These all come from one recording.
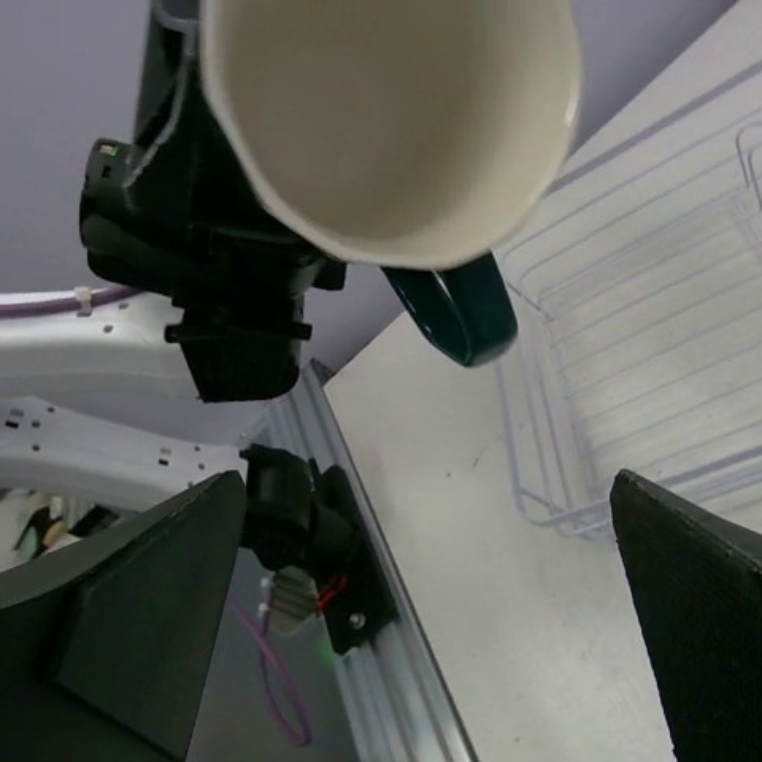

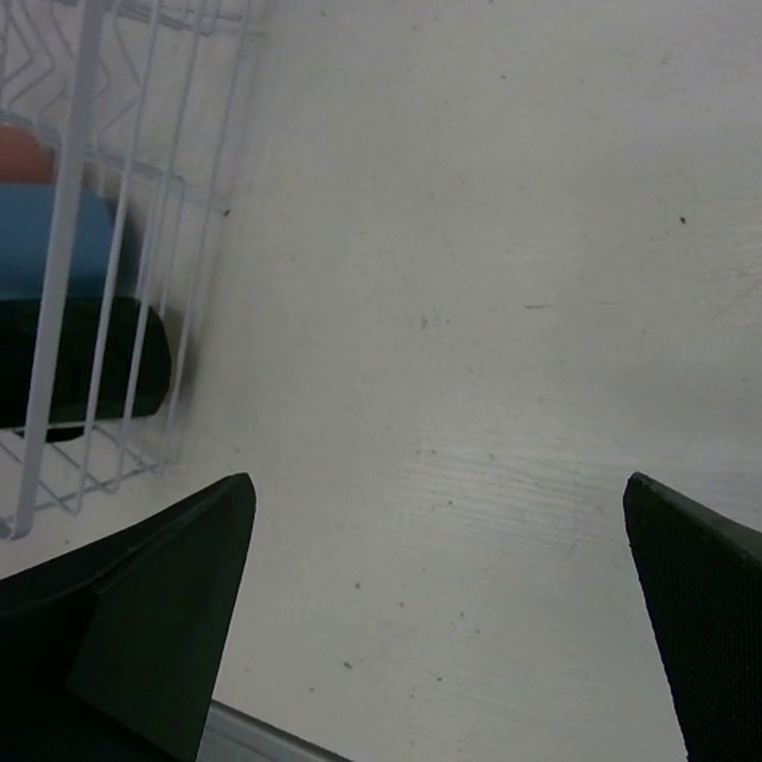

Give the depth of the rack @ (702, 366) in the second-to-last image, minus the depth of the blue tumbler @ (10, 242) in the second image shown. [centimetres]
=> 11.7cm
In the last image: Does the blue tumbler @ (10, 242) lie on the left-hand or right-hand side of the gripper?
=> left
